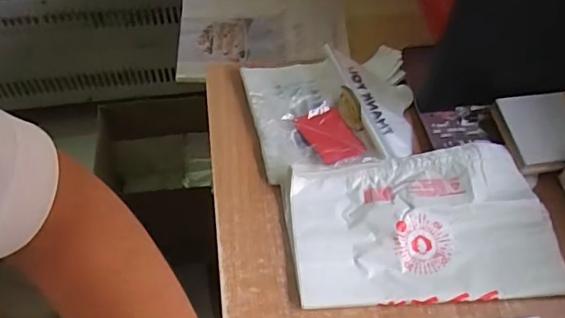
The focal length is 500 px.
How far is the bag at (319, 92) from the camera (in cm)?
67.7
